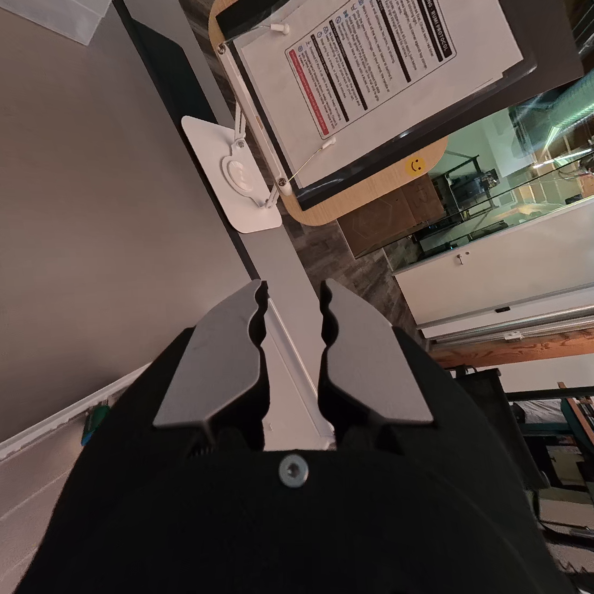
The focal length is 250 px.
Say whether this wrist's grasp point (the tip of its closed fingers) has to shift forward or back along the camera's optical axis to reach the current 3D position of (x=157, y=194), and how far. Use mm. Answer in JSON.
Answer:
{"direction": "forward", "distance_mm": 211}

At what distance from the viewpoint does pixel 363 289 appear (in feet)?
9.195

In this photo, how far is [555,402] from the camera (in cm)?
189.7

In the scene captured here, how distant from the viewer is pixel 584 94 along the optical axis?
328.4 centimetres

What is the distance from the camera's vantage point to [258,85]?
350mm

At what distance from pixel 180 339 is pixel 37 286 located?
248 mm

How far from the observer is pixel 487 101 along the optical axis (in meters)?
0.312

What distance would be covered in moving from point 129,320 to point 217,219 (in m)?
0.226

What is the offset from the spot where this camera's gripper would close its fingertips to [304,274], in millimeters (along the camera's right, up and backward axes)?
(18, 45, -441)

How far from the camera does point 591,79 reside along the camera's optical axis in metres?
3.056

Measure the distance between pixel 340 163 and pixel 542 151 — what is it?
644.5cm

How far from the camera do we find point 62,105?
0.966 ft

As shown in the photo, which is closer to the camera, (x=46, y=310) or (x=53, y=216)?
(x=46, y=310)

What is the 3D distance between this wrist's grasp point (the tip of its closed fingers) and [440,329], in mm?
4305

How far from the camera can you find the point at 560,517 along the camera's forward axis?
111.46 inches

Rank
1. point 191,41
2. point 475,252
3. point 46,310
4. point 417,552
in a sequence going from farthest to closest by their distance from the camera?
point 475,252 → point 191,41 → point 46,310 → point 417,552

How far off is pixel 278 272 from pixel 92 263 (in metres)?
0.307

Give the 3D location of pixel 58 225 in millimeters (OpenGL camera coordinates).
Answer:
(-247, 73, -258)

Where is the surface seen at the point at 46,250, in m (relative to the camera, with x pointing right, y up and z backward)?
(-0.246, 0.045, -0.244)

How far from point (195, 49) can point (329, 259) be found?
192.9 cm

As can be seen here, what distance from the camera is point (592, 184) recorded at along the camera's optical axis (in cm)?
264.7

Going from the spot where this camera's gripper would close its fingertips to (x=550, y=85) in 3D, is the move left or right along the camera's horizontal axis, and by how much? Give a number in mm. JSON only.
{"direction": "right", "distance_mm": 344}

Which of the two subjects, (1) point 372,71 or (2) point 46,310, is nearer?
(2) point 46,310

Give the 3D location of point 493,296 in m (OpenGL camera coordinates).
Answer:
(2.689, 0.011, -3.409)

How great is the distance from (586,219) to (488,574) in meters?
4.253

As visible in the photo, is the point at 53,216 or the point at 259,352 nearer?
the point at 259,352

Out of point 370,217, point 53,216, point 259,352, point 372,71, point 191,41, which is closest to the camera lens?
point 259,352
